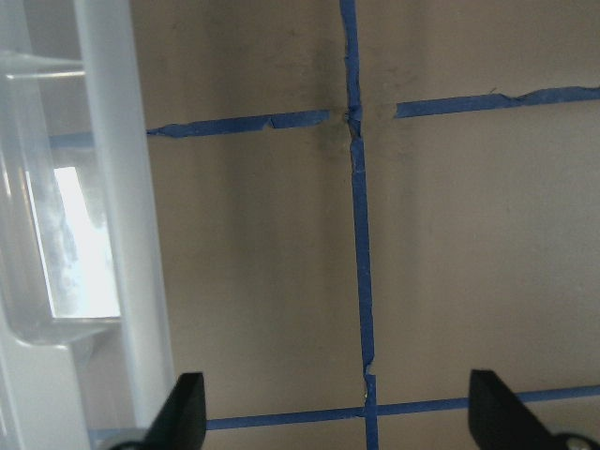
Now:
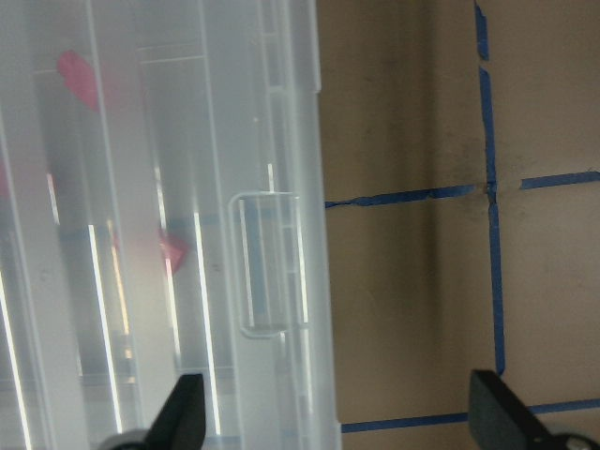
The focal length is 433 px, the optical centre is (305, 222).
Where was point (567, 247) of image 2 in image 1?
[459, 200]
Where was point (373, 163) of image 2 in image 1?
[185, 75]
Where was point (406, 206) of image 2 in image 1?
[235, 139]
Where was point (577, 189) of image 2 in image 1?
[474, 120]
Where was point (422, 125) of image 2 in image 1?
[253, 18]
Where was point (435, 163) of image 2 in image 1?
[274, 77]
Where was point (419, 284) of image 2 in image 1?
[258, 247]
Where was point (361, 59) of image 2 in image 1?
out of view
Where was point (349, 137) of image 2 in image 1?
[147, 34]
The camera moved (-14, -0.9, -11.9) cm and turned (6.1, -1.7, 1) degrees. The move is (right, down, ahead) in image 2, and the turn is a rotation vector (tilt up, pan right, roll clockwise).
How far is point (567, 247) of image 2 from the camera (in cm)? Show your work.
Same point in image 1: (459, 200)
Lens distortion: small
Without the rotation = (459, 200) rotated by (-6.1, 1.7, -1) degrees = (474, 243)
Shift in x = 474 - 567 = -93 px
Pixels from centre = 474 - 305 = 169 px
Depth = (focal length * move right - pixels from centre * move ahead) / shift = (433 * (-14) - 169 * (-11.9)) / (-93) = (-6062 - (-2011.1)) / (-93) = -4050.9 / (-93) = 43.6 cm
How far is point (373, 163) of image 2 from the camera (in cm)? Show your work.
Same point in image 1: (185, 75)
Lens distortion: small
Without the rotation = (185, 75) rotated by (-6.1, 1.7, -1) degrees = (200, 128)
Shift in x = 200 - 373 = -173 px
Pixels from centre = 200 - 305 = -105 px
Depth = (focal length * move right - pixels from centre * move ahead) / shift = (433 * (-14) - (-105) * (-11.9)) / (-173) = (-6062 - 1249.5) / (-173) = -7311.5 / (-173) = 42.3 cm
